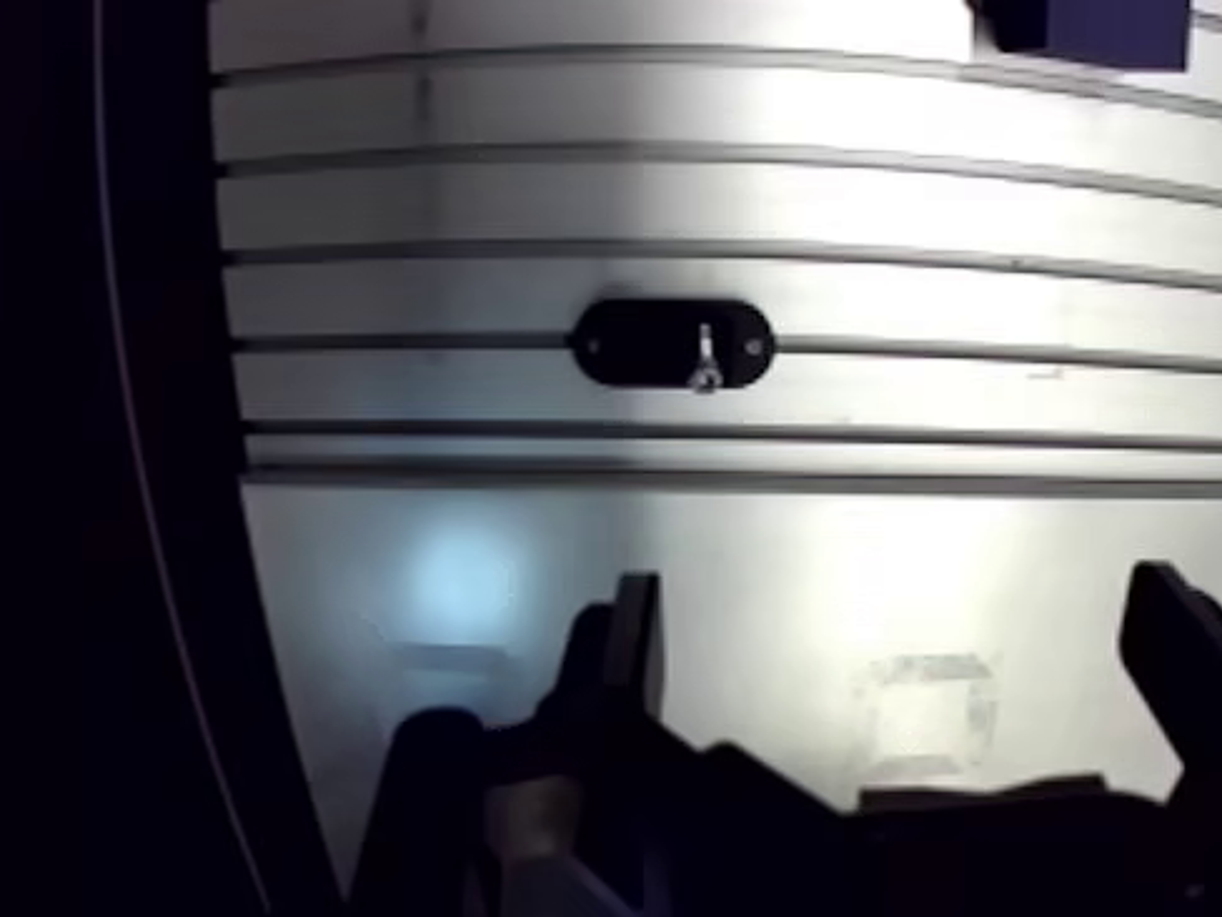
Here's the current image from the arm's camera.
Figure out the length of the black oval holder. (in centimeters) 10.9 centimetres.
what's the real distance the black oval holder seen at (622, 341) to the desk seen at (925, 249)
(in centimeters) 16.6 centimetres.
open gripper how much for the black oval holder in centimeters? 4.5 centimetres.
